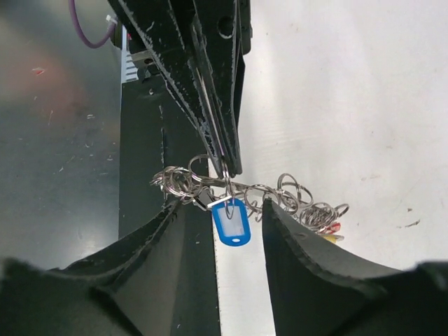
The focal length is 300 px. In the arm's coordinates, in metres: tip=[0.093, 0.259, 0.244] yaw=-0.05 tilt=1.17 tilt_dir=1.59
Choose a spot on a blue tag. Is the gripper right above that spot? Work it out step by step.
Blue tag: pixel (232, 227)
Where the gripper would land: (234, 217)
Offset right in the image ≈ -0.003 m
Offset up in the image ≈ -0.006 m
Image right, in the arm's axes = (cos(yaw), sin(yaw)) = (cos(-0.05), sin(-0.05)) = (0.999, -0.050)
Image up, in the arm's axes = (-sin(yaw), cos(yaw)) = (0.050, 0.999)
Move = offset right * image right + offset up * image up = -0.003 * (0.999, -0.050) + (-0.006) * (0.050, 0.999) = (-0.003, -0.006) m
New position = tip + move = (0.093, 0.259) + (-0.003, -0.006) = (0.090, 0.253) m
Length of the move = sqrt((-0.003)^2 + (-0.006)^2) = 0.007 m
Lined up (within 0.02 m)? 0.007 < 0.02, so yes
